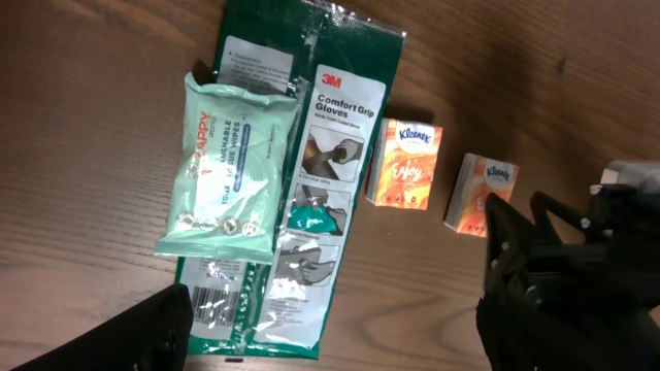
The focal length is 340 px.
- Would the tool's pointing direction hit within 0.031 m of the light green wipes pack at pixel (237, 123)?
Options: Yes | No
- No
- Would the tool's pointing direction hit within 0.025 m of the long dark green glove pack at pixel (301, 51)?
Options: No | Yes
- No
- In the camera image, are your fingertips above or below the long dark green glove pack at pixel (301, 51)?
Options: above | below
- below
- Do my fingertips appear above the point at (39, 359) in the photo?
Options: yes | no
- yes
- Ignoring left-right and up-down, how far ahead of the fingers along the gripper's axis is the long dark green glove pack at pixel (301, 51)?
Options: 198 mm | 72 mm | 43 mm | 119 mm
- 198 mm
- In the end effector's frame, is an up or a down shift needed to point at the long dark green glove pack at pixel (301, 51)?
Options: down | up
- up
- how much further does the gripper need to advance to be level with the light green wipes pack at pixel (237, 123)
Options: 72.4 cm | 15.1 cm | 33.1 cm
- 15.1 cm
